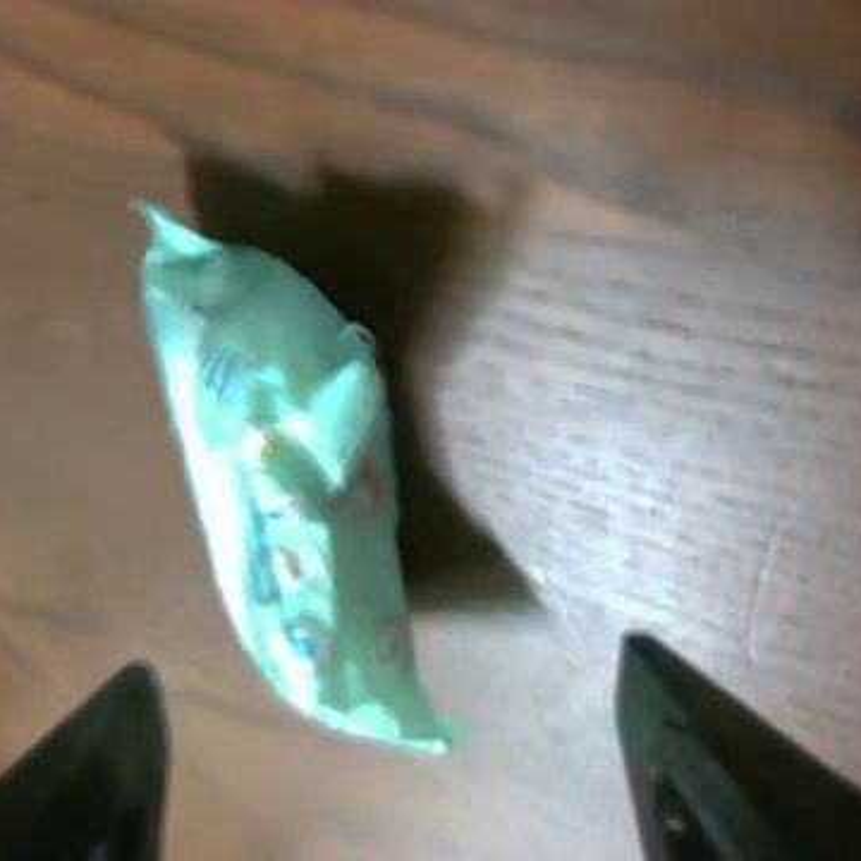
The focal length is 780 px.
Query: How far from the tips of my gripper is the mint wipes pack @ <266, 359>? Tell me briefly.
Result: The mint wipes pack @ <266, 359> is located 2.5 in from the end effector's fingertips.
